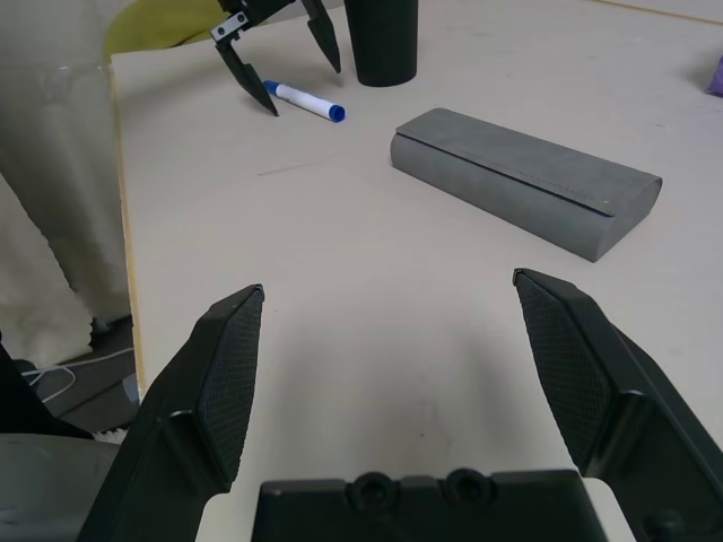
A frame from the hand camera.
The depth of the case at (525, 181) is 25.2 centimetres.
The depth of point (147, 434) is 7.5 centimetres.
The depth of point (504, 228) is 26.6 centimetres.
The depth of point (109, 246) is 113.8 centimetres.
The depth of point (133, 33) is 83.7 centimetres.
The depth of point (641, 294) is 21.9 centimetres.
